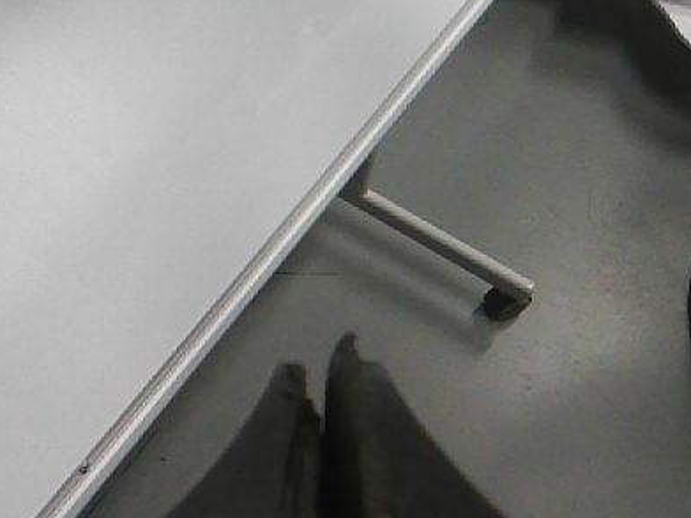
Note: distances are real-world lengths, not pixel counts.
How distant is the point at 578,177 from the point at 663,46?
446 millimetres

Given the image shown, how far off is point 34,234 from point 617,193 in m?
1.363

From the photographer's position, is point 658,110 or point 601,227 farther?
point 658,110

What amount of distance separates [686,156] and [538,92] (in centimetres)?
30.2

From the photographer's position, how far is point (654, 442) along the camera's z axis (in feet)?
4.318

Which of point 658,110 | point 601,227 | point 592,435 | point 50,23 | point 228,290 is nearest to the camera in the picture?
point 50,23

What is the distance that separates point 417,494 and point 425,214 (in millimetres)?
1408

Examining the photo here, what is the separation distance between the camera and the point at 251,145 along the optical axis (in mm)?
463

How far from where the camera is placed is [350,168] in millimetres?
549

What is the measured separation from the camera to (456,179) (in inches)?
60.71

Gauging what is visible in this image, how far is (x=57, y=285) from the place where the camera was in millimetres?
386

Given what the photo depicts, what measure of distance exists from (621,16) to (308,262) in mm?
950

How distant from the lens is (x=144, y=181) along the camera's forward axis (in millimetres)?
412

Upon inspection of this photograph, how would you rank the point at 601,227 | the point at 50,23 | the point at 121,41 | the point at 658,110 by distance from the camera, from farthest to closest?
1. the point at 658,110
2. the point at 601,227
3. the point at 121,41
4. the point at 50,23

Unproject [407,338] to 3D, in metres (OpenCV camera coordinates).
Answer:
(0.096, 0.123, 1.349)

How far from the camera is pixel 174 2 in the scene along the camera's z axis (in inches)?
15.77

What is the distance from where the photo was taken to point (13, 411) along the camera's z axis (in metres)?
0.379

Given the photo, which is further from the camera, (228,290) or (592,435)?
(592,435)

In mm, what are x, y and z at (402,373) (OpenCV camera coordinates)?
(85, 173, 1316)

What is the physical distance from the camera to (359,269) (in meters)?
1.406

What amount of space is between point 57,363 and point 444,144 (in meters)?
1.256

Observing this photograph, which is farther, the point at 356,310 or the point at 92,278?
the point at 356,310

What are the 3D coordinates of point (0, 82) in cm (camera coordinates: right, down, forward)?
(-13.9, -7.2, 34.8)
